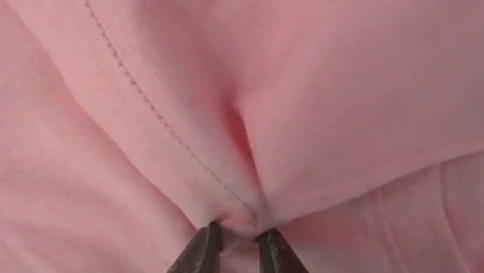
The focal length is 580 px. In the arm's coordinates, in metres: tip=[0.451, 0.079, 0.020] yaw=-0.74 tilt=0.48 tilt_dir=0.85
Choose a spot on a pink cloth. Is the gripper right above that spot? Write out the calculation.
Pink cloth: pixel (412, 41)
Going straight down, the gripper lands at: (238, 243)
Error right in the picture ~ 0.039 m
Error up in the picture ~ 0.053 m
Picture right, in the arm's axes = (cos(yaw), sin(yaw)) = (cos(-0.74), sin(-0.74)) = (0.738, -0.674)
Picture up, in the arm's axes = (-sin(yaw), cos(yaw)) = (0.674, 0.738)
Move = error right * picture right + error up * picture up = 0.039 * (0.738, -0.674) + 0.053 * (0.674, 0.738) = (0.065, 0.013) m
Goal = tip + move = (0.451, 0.079) + (0.065, 0.013) = (0.516, 0.092) m
Distance to move = sqrt(0.065**2 + 0.013**2) = 0.066 m
Lined up (within 0.02 m)? 0.066 >= 0.02, so no
